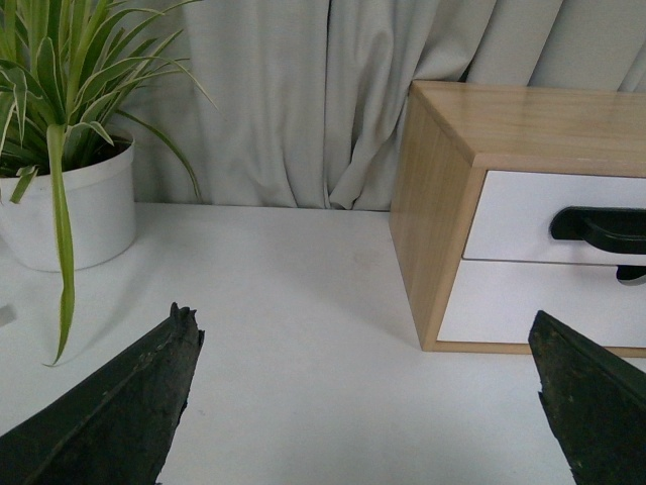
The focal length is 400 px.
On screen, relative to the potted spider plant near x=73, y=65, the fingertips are lower.
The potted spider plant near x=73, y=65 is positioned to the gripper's left.
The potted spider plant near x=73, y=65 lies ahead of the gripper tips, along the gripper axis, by 0.36 m.
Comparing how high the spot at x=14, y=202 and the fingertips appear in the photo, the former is higher.
